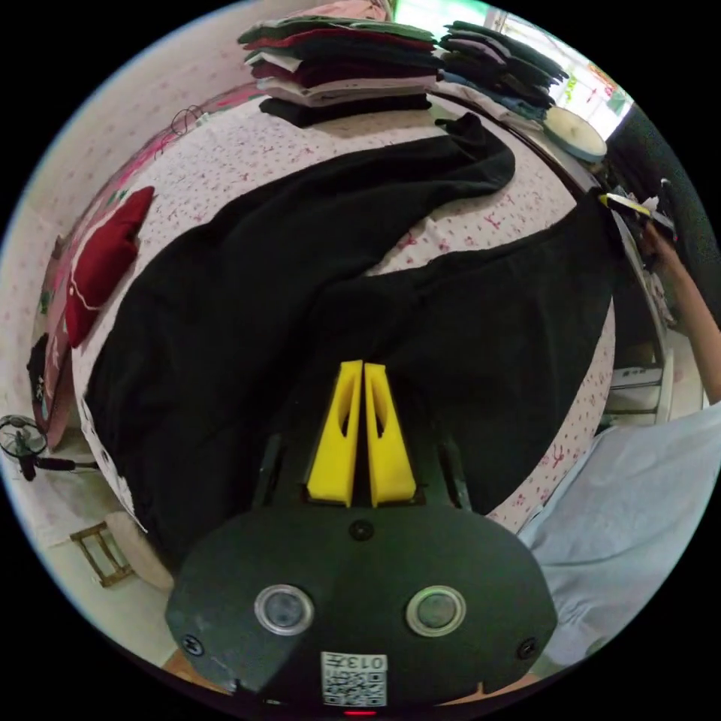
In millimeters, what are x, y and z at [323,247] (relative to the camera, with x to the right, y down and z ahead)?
(-37, -108, 173)

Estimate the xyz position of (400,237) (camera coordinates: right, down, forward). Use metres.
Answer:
(0.038, -0.130, 0.190)

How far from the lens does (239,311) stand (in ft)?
0.520

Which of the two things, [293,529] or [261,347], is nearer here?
[293,529]

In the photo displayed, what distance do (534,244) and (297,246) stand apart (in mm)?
284

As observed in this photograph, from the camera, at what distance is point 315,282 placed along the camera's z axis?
168mm

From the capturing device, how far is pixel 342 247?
17.6cm

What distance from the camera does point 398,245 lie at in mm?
193

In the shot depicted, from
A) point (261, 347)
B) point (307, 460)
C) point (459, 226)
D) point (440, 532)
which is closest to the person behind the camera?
point (440, 532)

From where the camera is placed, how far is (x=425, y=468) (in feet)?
0.219

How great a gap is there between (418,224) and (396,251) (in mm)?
50

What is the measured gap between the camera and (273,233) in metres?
0.170

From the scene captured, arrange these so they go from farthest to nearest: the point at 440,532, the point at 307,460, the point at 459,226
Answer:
the point at 459,226 → the point at 307,460 → the point at 440,532

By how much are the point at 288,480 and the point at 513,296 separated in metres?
0.243

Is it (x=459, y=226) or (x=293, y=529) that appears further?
(x=459, y=226)

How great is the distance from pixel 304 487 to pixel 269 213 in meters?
0.236

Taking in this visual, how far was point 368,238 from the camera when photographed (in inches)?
7.15

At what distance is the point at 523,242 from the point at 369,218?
0.635 ft

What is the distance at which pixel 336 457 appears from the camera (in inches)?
2.80

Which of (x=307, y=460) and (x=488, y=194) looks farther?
(x=488, y=194)

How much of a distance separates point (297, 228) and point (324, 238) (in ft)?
0.100

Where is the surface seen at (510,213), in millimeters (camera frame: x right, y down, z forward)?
(207, -214, 208)

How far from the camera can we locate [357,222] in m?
0.179
